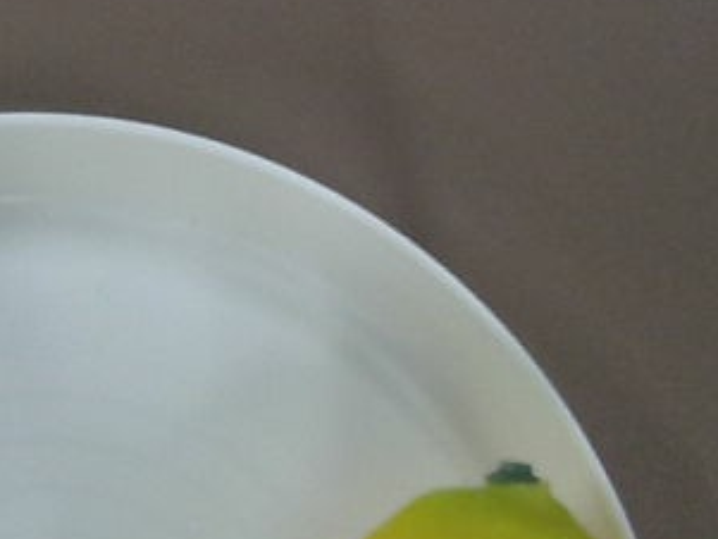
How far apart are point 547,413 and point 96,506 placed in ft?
0.233

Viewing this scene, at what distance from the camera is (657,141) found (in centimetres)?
18.4

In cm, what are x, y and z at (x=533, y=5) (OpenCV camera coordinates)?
(2.9, -4.4, 18.5)

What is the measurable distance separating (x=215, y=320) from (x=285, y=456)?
24mm

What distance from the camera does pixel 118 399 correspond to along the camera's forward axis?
6.93 inches

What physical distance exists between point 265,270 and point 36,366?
0.039 meters

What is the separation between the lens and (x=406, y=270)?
17.0cm

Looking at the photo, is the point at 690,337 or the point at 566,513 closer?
the point at 566,513

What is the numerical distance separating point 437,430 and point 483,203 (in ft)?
0.123

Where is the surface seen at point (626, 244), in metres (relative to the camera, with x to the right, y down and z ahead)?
(0.044, -0.004, 0.182)

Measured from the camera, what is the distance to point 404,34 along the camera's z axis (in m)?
0.185

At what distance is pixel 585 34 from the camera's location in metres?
0.185

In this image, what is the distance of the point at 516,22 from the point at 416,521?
0.275 feet

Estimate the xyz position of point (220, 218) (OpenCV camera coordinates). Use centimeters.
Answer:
(-2.2, -0.8, 17.6)

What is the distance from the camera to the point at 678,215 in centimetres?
18.3

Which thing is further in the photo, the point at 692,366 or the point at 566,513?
the point at 692,366

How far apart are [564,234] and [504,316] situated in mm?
17

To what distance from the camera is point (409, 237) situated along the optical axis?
18.2 centimetres

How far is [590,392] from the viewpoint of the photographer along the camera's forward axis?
0.180 m

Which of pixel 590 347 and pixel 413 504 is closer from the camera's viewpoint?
pixel 413 504

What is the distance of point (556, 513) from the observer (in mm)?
157
